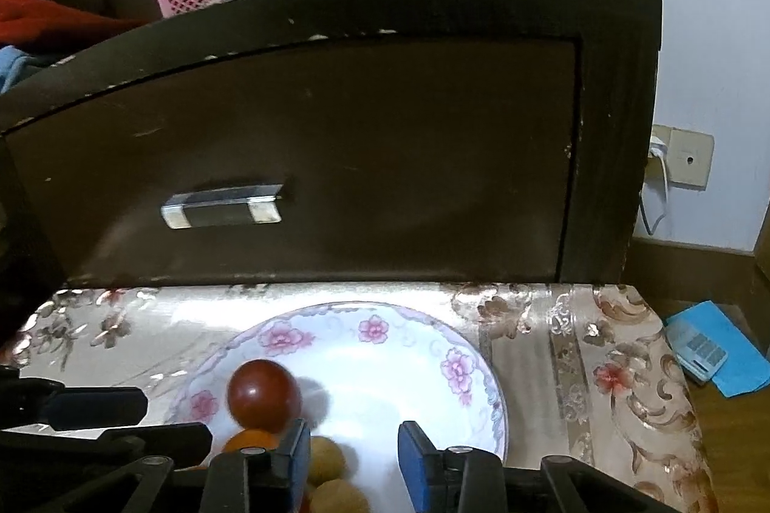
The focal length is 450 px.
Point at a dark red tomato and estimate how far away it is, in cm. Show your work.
Location: (262, 391)
Endpoints: (236, 419), (289, 373)
Apparent span = √((289 - 236)² + (419 - 373)²) = 70 px
Real span ≈ 3.7 cm
Depth = focal length · real span / apparent span = 450 · 3.7 / 70 = 23.8 cm
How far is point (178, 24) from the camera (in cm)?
20.6
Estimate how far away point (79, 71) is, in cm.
23.2
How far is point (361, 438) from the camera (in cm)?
22.8
